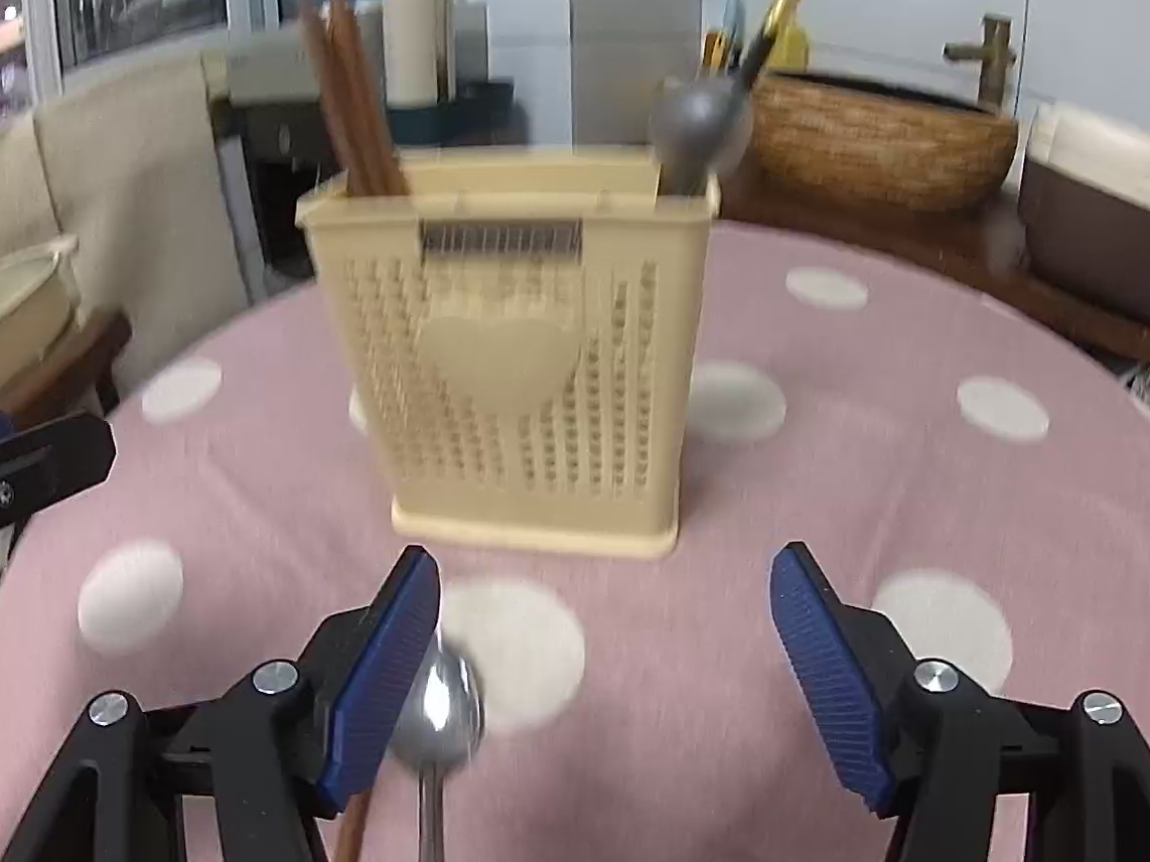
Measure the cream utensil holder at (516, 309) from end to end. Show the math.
True size ≈ 17.2 cm
Edges: (481, 545), (511, 150)
Size in pixels = sqrt((511 - 481)^2 + (545 - 150)^2) = 396 px
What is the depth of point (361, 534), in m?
0.274
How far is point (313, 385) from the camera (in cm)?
37.8
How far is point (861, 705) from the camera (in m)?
0.071
